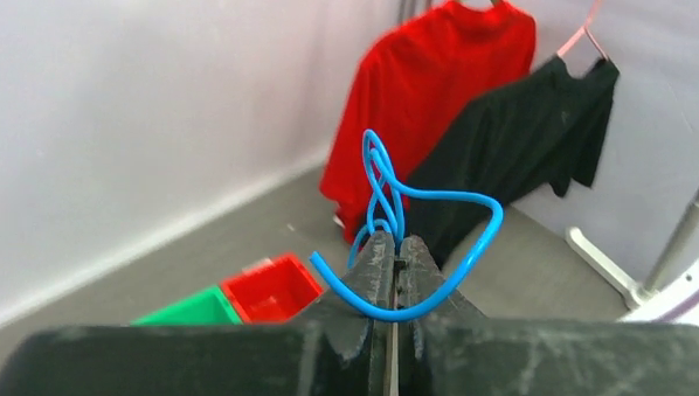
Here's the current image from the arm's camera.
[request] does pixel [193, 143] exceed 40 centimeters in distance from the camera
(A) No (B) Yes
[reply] B
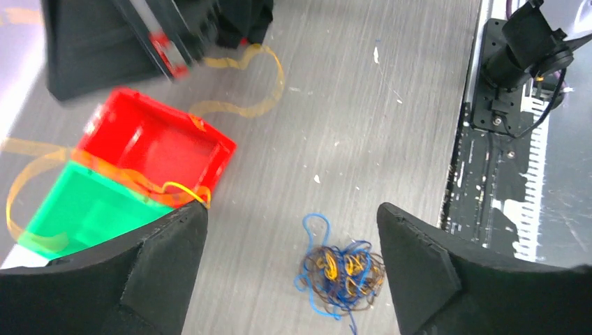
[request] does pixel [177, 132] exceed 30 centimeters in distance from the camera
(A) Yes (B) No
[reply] A
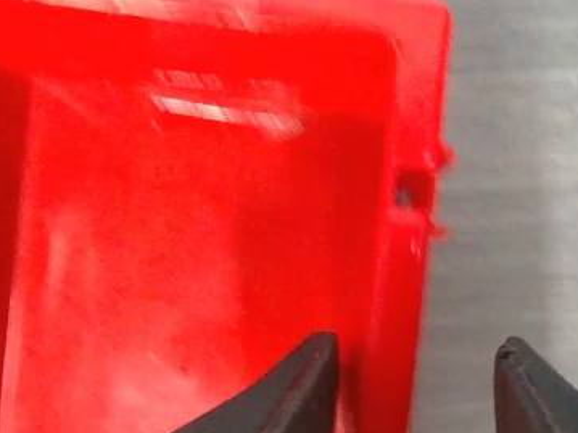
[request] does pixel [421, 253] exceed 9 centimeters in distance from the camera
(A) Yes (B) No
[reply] A
